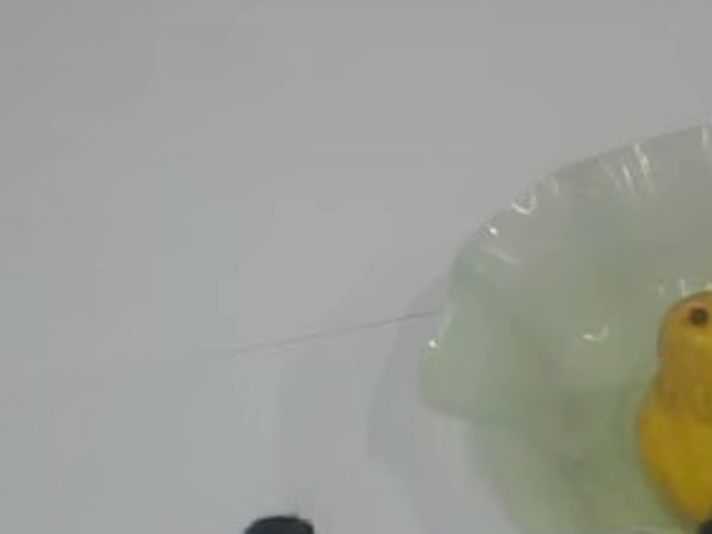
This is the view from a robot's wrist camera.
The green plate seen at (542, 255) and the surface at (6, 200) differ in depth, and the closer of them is the green plate seen at (542, 255).
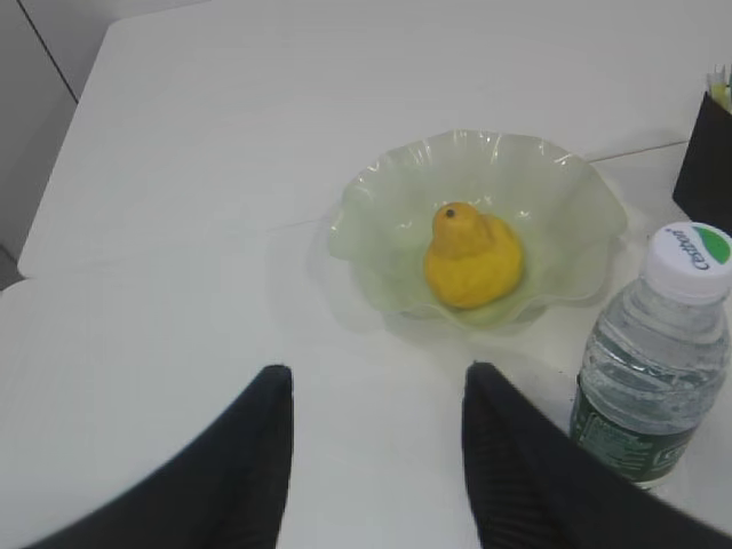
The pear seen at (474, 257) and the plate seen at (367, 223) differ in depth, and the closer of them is the pear.
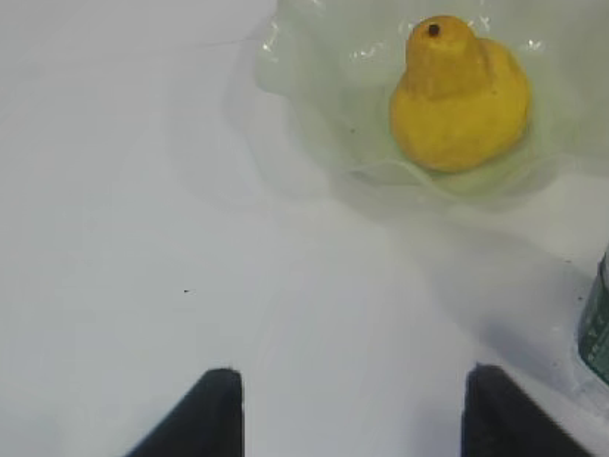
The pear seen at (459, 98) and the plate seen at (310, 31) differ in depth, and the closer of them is the pear.
